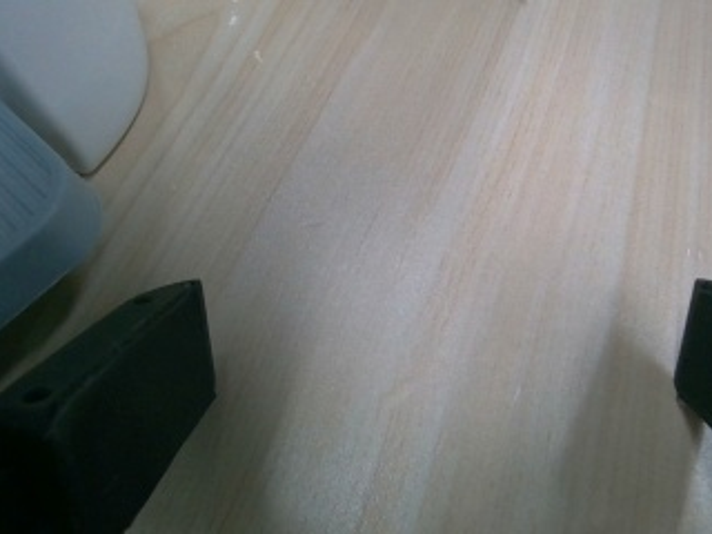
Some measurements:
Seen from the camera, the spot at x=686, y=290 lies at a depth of 0.10 m.
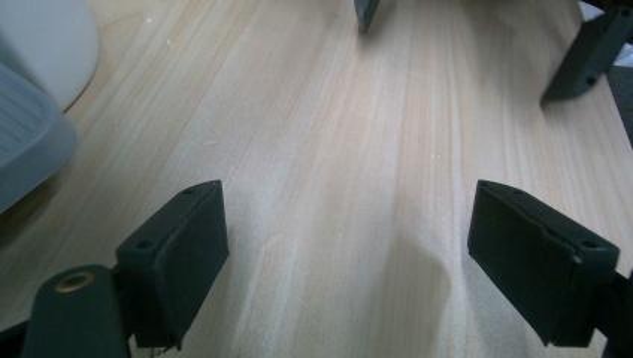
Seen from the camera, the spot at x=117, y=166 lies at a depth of 0.11 m.
